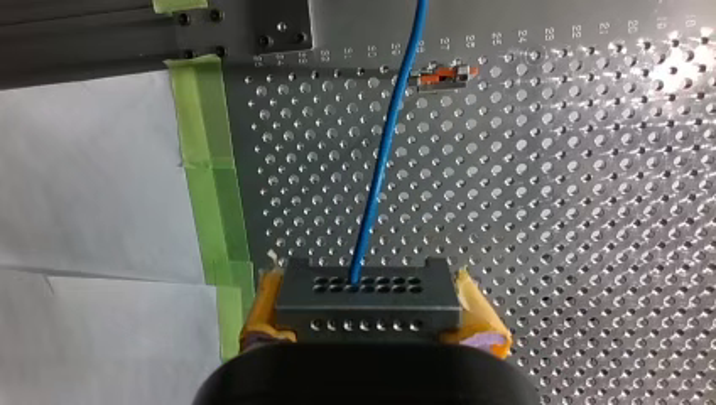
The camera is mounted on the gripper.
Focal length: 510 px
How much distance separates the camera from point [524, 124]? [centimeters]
About 41.9 centimeters.
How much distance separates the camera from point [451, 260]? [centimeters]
About 46.4 centimeters.
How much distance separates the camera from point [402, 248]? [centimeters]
About 46.4 centimeters.
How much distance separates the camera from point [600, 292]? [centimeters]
About 44.4 centimeters.
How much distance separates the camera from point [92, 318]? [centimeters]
About 55.3 centimeters.
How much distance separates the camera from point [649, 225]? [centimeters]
About 42.1 centimeters.
